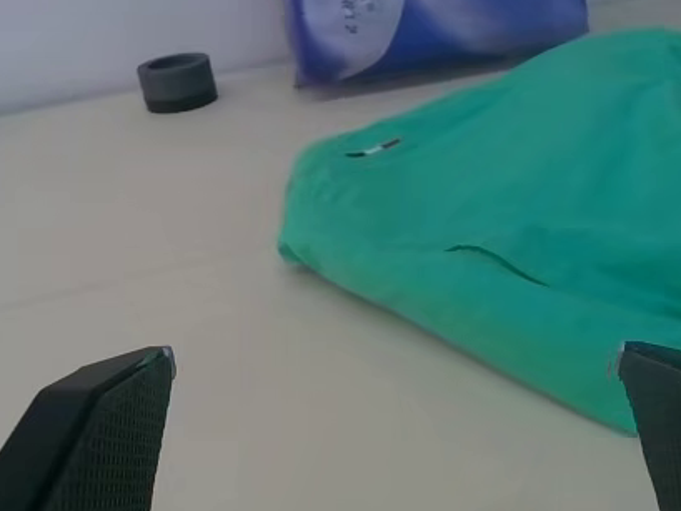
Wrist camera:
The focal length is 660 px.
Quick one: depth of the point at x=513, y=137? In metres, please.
approx. 0.324 metres
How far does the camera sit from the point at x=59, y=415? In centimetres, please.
approx. 7.2 centimetres
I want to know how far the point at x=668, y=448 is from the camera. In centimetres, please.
approx. 8.6 centimetres
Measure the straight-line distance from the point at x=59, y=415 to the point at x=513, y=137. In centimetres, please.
approx. 28.7 centimetres
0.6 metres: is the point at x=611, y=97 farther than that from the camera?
nope
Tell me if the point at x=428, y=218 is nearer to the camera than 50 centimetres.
yep
